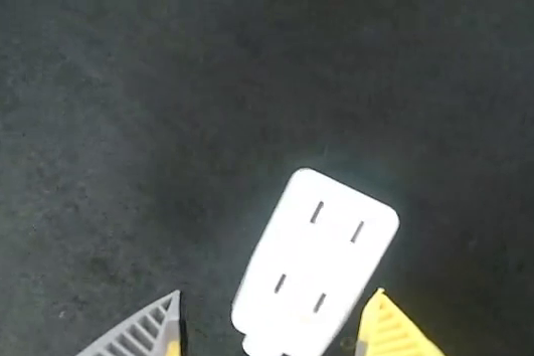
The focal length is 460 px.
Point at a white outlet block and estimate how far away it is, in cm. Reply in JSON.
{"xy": [317, 264], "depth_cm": 12.7}
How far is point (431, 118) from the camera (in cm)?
13.0
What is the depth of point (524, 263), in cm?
13.4
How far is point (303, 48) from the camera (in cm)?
13.1
